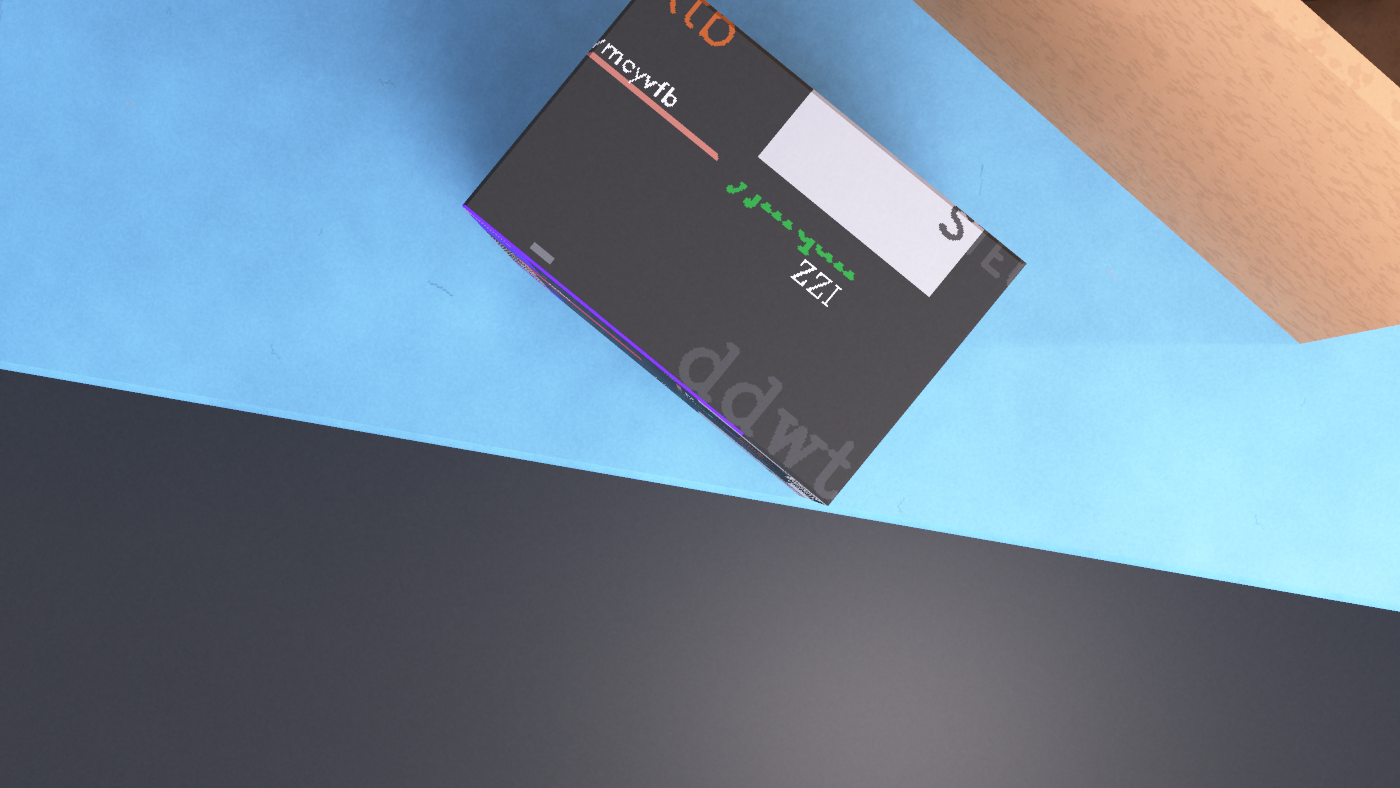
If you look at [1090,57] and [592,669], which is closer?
[1090,57]

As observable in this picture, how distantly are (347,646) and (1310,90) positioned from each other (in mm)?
968

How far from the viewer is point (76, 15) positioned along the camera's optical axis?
27.32 inches

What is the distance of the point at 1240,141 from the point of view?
1.845 feet

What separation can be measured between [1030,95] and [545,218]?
0.637 feet

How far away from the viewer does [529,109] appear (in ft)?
2.274

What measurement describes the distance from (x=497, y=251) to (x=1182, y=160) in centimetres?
18.0

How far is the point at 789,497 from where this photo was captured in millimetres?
691

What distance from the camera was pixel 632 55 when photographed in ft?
1.747

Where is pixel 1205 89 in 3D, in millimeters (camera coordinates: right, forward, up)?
(103, 548, 62)

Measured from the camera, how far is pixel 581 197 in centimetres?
53.2

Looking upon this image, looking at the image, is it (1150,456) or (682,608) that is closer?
(1150,456)

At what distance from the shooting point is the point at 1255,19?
0.481 meters

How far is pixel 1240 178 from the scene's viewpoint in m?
0.590

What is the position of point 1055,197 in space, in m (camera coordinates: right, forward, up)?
(0.091, 0.693, 0.050)

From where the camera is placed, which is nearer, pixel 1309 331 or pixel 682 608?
pixel 1309 331

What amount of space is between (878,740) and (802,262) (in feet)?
2.919
